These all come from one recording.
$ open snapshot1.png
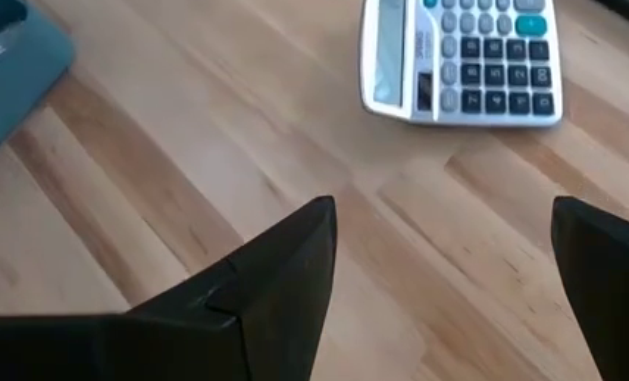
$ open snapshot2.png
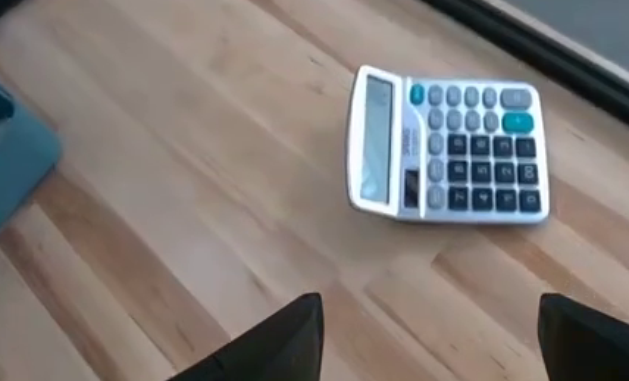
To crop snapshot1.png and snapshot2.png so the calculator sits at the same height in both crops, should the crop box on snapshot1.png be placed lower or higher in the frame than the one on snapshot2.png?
higher
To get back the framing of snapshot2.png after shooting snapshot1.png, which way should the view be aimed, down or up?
up
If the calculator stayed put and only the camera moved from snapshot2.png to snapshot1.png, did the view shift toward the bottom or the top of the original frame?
the bottom
